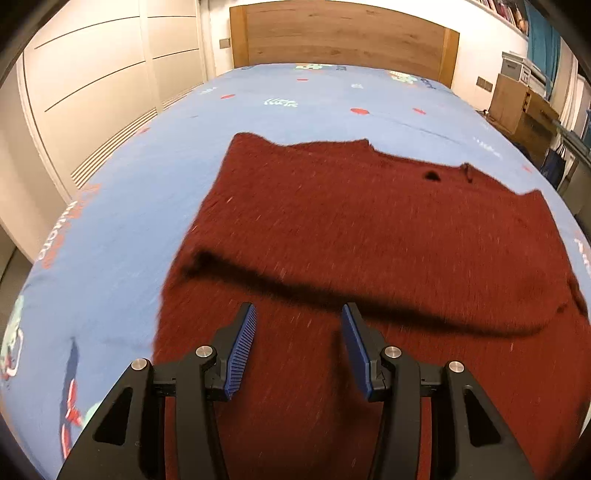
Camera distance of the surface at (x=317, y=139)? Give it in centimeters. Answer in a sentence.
The distance from the camera to the surface at (x=317, y=139) comes out to 36.9 centimeters.

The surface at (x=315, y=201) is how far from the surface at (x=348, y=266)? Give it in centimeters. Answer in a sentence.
Going straight from the surface at (x=348, y=266) to the surface at (x=315, y=201) covers 6.1 centimeters.

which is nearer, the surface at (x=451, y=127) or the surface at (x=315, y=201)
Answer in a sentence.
Of the surface at (x=451, y=127) and the surface at (x=315, y=201), the camera is closer to the surface at (x=315, y=201).

